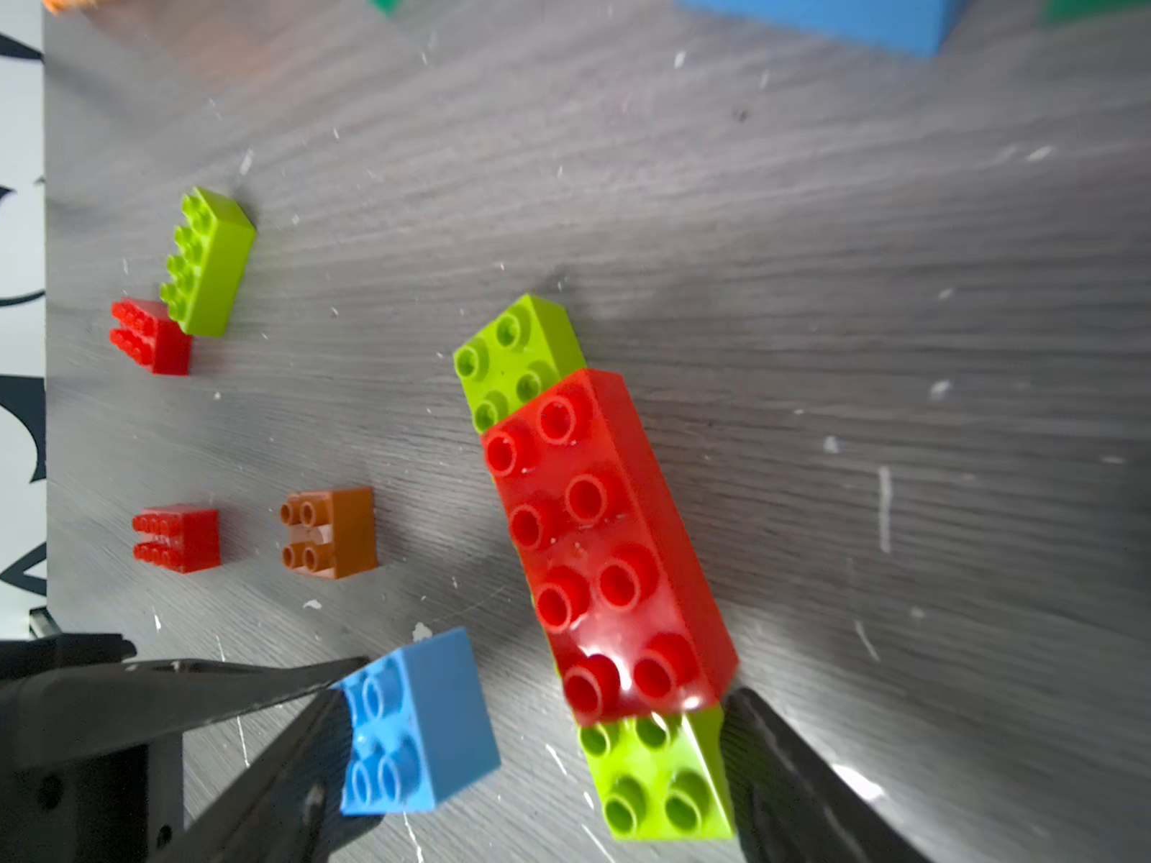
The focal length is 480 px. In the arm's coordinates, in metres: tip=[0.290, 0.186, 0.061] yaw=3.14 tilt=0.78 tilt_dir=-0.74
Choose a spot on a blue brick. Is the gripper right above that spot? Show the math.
Blue brick: pixel (419, 723)
Spot straight below the gripper: (579, 687)
Gap right in the picture ≈ -0.030 m
Gap up in the picture ≈ -0.009 m
Picture right, in the arm's axes = (cos(yaw), sin(yaw)) = (cos(3.14), sin(3.14)) = (-1.000, 0.002)
Picture up, in the arm's axes = (-sin(yaw), cos(yaw)) = (-0.002, -1.000)
Move = gap right × picture right + gap up × picture up = -0.030 × (-1.000, 0.002) + (-0.009) × (-0.002, -1.000) = (0.030, 0.009) m
Goal = tip + move = (0.290, 0.186) + (0.030, 0.009) = (0.320, 0.195) m
Distance to move = √(0.030² + 0.009²) = 0.031 m
Lined up (within 0.02 m)? 0.031 ≥ 0.02, so no
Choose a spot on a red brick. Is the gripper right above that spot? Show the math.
Red brick: pixel (596, 546)
Spot straight below the gripper: (579, 687)
Gap right in the picture ≈ 0.002 m
Gap up in the picture ≈ 0.027 m
Picture right, in the arm's axes = (cos(yaw), sin(yaw)) = (cos(3.14), sin(3.14)) = (-1.000, 0.002)
Picture up, in the arm's axes = (-sin(yaw), cos(yaw)) = (-0.002, -1.000)
Move = gap right × picture right + gap up × picture up = 0.002 × (-1.000, 0.002) + 0.027 × (-0.002, -1.000) = (-0.002, -0.027) m
Goal = tip + move = (0.290, 0.186) + (-0.002, -0.027) = (0.288, 0.159) m
Distance to move = √((-0.002)² + (-0.027)²) = 0.027 m
Lined up (within 0.02 m)? 0.027 ≥ 0.02, so no
